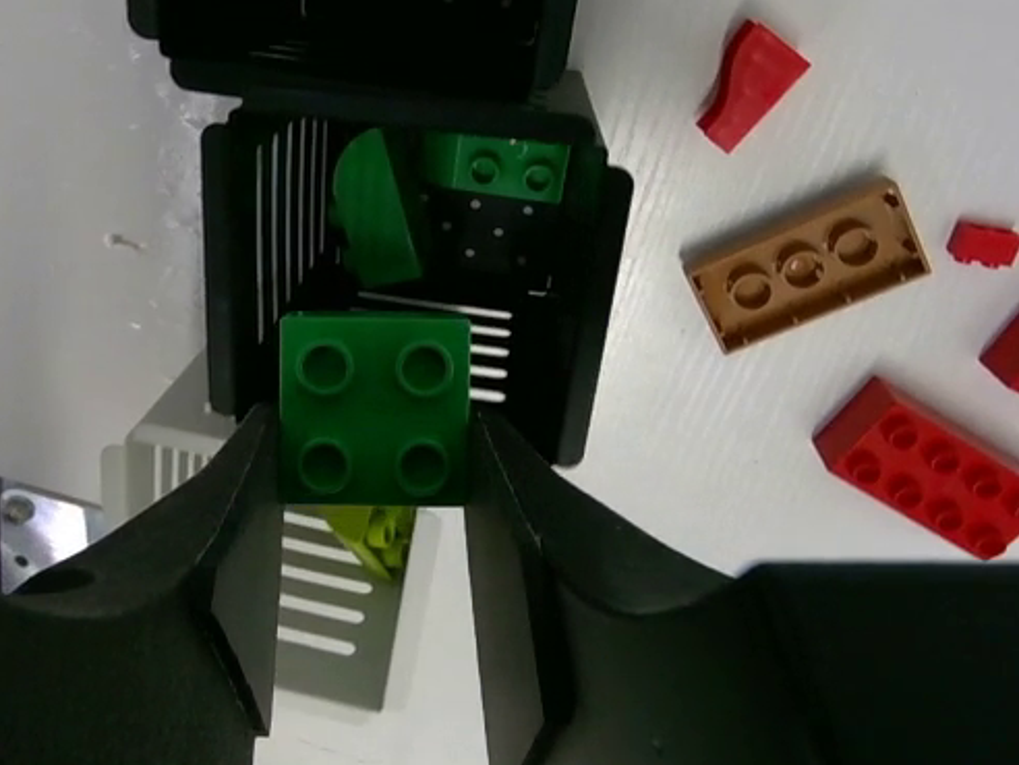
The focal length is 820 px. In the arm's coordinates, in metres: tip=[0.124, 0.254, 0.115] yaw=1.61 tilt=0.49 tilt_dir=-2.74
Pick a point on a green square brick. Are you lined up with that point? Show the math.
Green square brick: pixel (373, 382)
Spot straight below the gripper: (376, 422)
Gap right in the image: about 0.002 m
Gap up in the image: about 0.014 m
Image right, in the arm's axes = (cos(yaw), sin(yaw)) = (cos(1.61), sin(1.61)) = (-0.039, 0.999)
Image up, in the arm's axes = (-sin(yaw), cos(yaw)) = (-0.999, -0.039)
Move = gap right * image right + gap up * image up = 0.002 * (-0.039, 0.999) + 0.014 * (-0.999, -0.039) = (-0.014, 0.001) m
Goal = tip + move = (0.124, 0.254) + (-0.014, 0.001) = (0.110, 0.255) m
Length of the move = sqrt((-0.014)^2 + 0.001^2) = 0.014 m
Lined up (within 0.02 m)? 0.014 < 0.02, so yes
